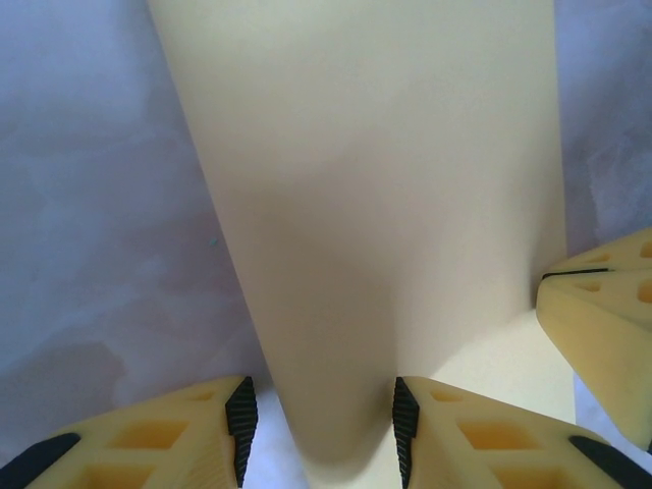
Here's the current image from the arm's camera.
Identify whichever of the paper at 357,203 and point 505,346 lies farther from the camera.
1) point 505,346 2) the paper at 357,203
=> 1
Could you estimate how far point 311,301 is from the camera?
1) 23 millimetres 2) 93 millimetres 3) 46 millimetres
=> 2
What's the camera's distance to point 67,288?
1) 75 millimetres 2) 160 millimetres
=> 1
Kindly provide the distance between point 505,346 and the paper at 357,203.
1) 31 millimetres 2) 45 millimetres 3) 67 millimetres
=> 3
